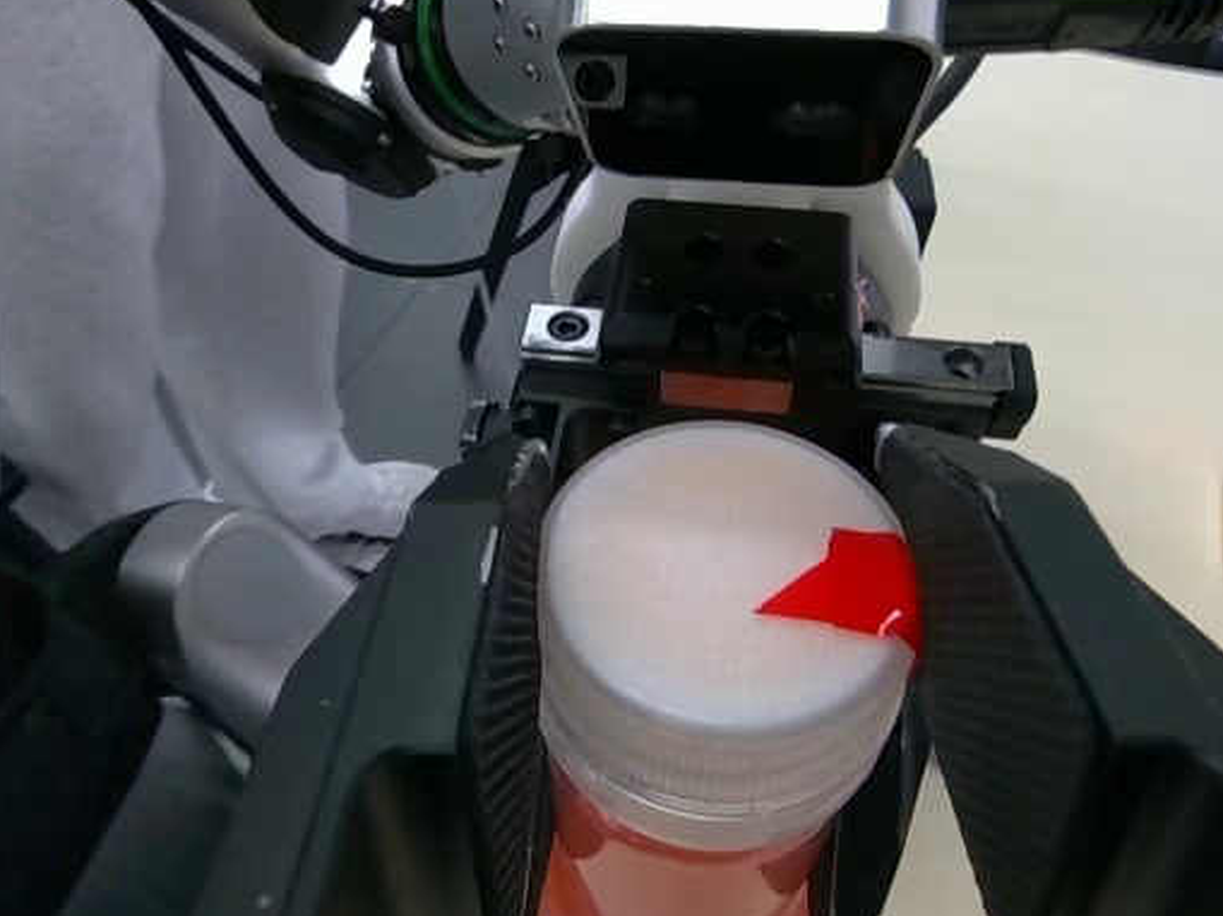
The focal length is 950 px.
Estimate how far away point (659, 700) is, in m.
0.079
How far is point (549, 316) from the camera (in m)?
0.125
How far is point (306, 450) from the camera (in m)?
0.994
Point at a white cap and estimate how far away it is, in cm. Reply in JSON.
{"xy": [719, 727], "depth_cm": 7.8}
